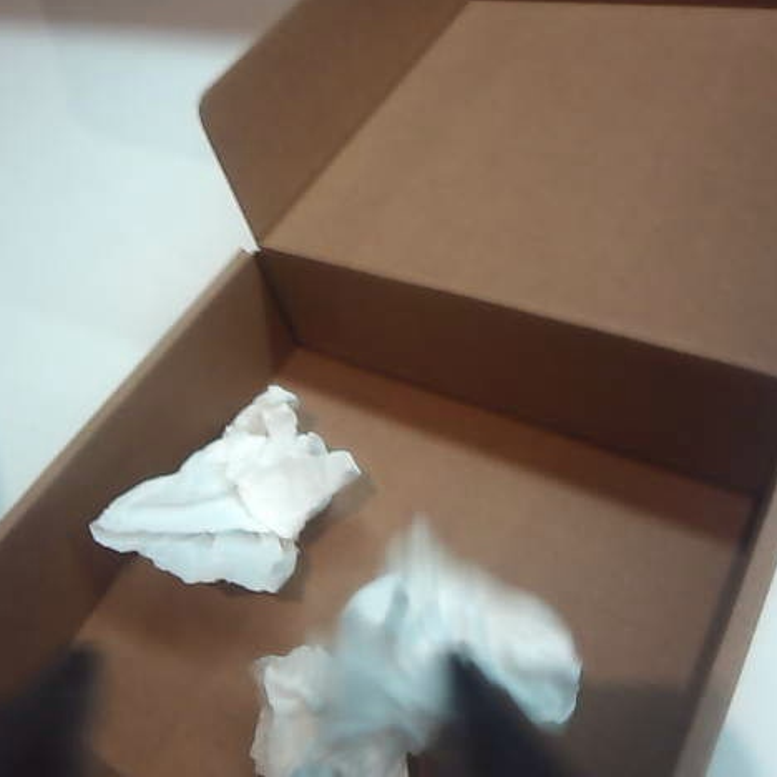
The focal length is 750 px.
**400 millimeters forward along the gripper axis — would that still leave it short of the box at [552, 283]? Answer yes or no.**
no

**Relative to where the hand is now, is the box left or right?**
To line up with the box, the gripper must shift right.

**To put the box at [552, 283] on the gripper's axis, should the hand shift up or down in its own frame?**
For pointing at the box at [552, 283], the required vertical shift in the end effector's frame is down.

